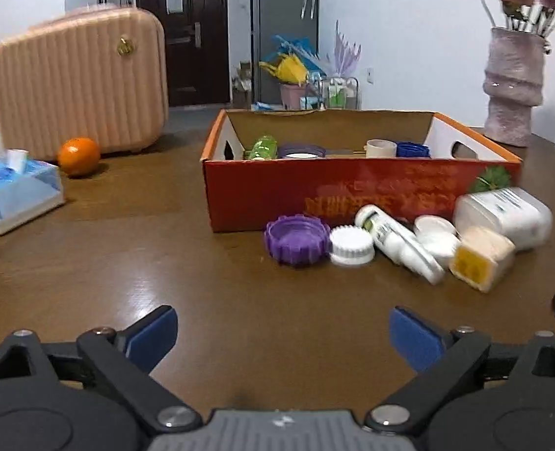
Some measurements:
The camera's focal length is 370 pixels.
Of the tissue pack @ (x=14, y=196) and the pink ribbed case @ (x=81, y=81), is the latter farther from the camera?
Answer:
Yep
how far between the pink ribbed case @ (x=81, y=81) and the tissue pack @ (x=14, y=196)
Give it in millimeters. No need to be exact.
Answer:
230 mm
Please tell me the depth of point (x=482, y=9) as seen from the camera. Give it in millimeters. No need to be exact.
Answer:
871 mm
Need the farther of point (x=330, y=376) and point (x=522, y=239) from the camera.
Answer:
Point (x=522, y=239)
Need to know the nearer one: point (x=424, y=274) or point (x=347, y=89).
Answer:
Point (x=424, y=274)
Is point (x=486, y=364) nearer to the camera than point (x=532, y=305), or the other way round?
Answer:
Point (x=486, y=364)
